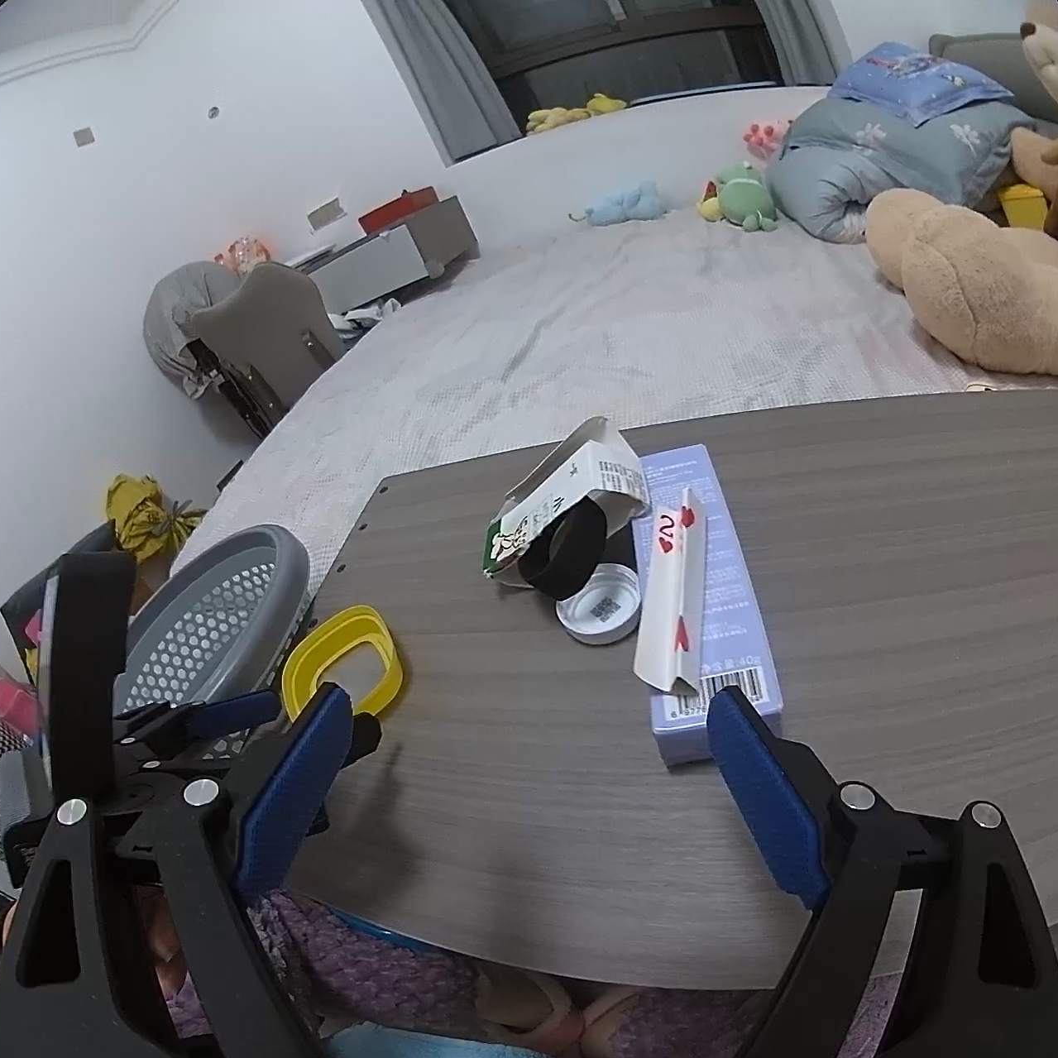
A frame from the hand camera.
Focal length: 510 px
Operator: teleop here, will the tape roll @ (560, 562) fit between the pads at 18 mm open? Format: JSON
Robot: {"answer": false}
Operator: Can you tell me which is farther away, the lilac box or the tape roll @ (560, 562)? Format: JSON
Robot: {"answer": "tape roll"}
